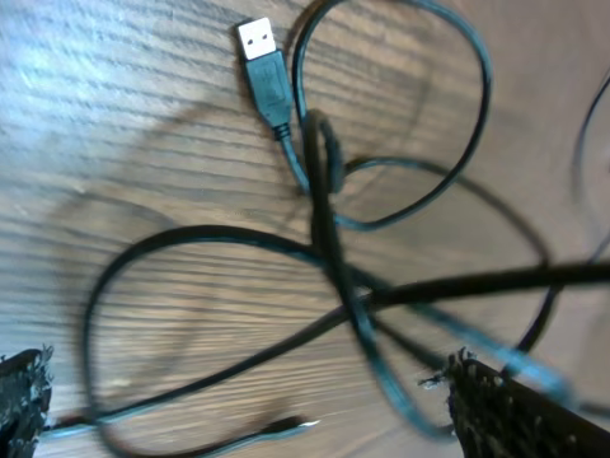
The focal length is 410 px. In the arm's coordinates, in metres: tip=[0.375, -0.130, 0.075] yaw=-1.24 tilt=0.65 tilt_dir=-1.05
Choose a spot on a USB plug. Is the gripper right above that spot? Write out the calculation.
USB plug: at (267, 74)
Spot straight below the gripper: (121, 254)
Offset right in the image ~ 0.062 m
Offset up in the image ~ 0.066 m
Image right, in the arm's axes = (cos(yaw), sin(yaw)) = (cos(-1.24), sin(-1.24)) = (0.325, -0.946)
Image up, in the arm's axes = (-sin(yaw), cos(yaw)) = (0.946, 0.325)
Move = offset right * image right + offset up * image up = 0.062 * (0.325, -0.946) + 0.066 * (0.946, 0.325) = (0.083, -0.037) m
Goal = tip + move = (0.375, -0.130) + (0.083, -0.037) = (0.458, -0.167) m
Distance to move = sqrt(0.083**2 + (-0.037)**2) = 0.091 m
Lined up (within 0.02 m)? 0.091 >= 0.02, so no
